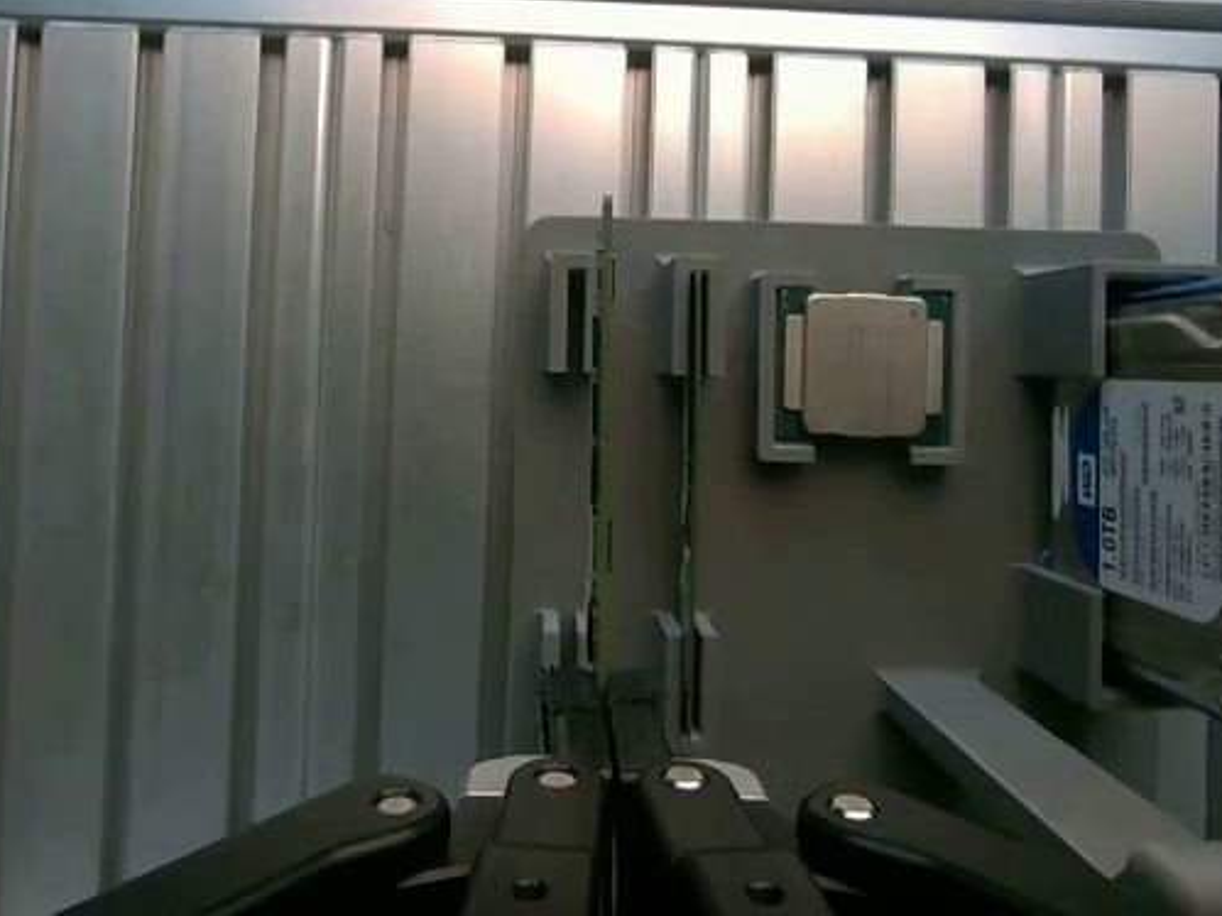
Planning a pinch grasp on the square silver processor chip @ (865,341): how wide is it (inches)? 1.5 inches
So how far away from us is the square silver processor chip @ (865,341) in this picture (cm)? 29.2 centimeters
